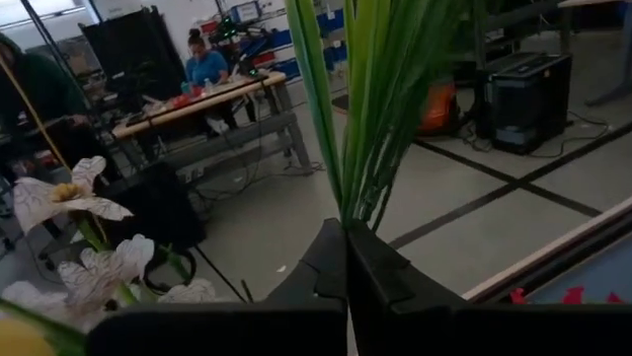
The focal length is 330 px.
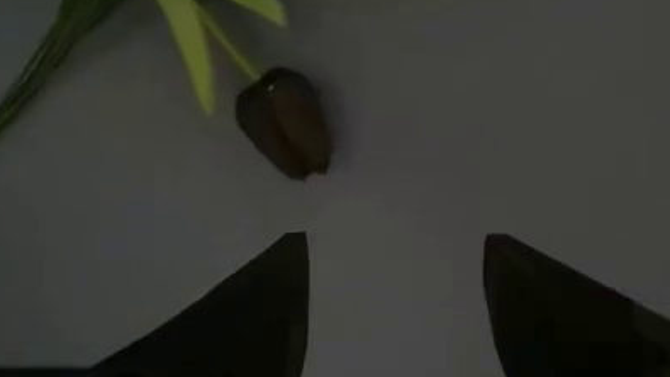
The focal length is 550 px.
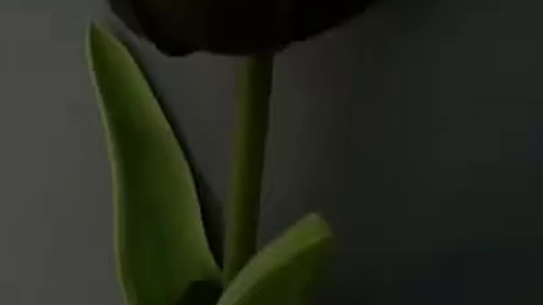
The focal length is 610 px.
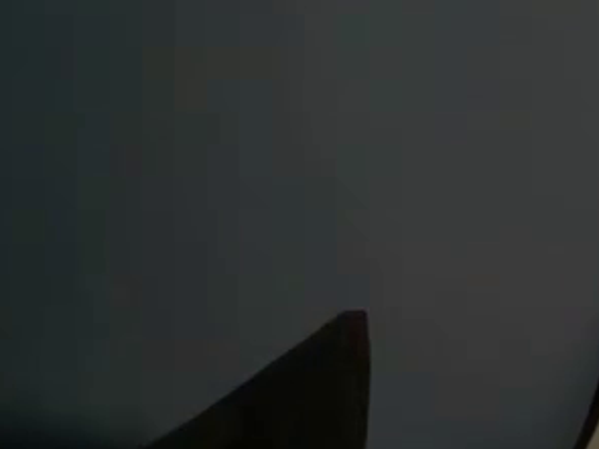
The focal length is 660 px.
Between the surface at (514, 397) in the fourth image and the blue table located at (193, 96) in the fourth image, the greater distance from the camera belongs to the surface at (514, 397) in the fourth image.
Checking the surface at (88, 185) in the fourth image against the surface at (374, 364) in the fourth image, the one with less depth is the surface at (88, 185) in the fourth image.
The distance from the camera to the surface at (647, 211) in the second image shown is 217 mm.
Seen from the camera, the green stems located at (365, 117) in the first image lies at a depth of 104 mm.
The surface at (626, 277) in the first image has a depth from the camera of 357 mm.
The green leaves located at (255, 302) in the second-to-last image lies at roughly 82 mm from the camera.
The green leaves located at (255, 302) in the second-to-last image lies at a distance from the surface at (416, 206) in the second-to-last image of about 26 mm.
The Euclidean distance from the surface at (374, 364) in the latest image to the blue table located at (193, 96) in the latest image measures 81 mm.
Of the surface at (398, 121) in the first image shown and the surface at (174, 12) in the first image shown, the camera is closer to the surface at (398, 121) in the first image shown.
